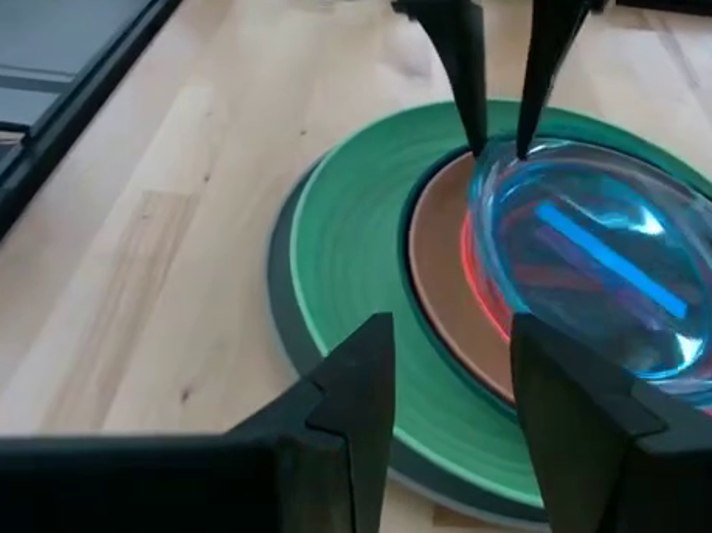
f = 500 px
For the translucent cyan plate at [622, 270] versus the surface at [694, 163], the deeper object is the surface at [694, 163].
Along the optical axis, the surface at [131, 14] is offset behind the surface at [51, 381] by 22 cm.
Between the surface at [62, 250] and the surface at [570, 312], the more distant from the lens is the surface at [62, 250].
